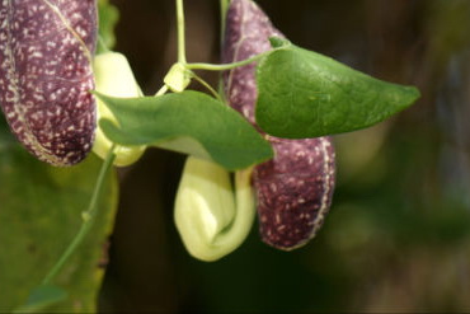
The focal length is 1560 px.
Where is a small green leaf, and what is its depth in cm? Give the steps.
Location: (187, 127)
Edge pixels: (97, 95), (271, 148)
Apparent size = sqrt((271 - 97)^2 + (148 - 95)^2) = 182 px
Real size ≈ 4.1 cm
Distance = focal length * real size / apparent size = 1560 * 4.1 / 182 = 35.1 cm
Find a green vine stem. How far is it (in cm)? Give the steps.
Location: (85, 219)
Edge pixels: (48, 284), (114, 148)
Apparent size = sqrt((114 - 48)^2 + (284 - 148)^2) = 151 px
Real size ≈ 3.7 cm
Distance = focal length * real size / apparent size = 1560 * 3.7 / 151 = 38.2 cm
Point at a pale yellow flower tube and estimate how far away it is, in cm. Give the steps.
Location: (214, 209)
Edge pixels: (210, 162), (215, 259)
Apparent size = sqrt((215 - 210)^2 + (259 - 162)^2) = 97 px
Real size ≈ 2.6 cm
Distance = focal length * real size / apparent size = 1560 * 2.6 / 97 = 41.8 cm
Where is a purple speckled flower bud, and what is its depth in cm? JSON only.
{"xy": [46, 36], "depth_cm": 36.4}
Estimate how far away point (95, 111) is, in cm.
37.3
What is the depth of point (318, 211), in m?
0.409
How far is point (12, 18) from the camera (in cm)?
36.7
